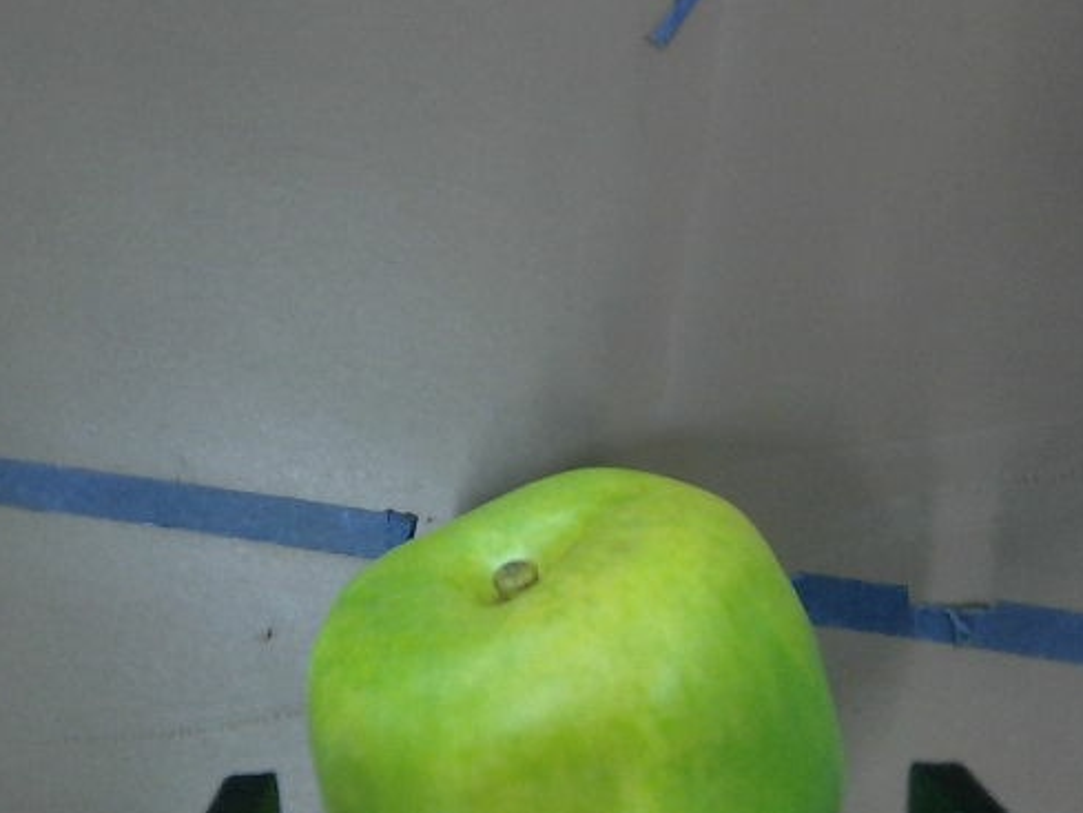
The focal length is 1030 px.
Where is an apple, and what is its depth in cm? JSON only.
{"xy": [579, 743], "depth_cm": 12.6}
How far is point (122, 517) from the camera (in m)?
0.213
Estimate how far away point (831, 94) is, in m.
0.185
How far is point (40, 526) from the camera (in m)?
0.216
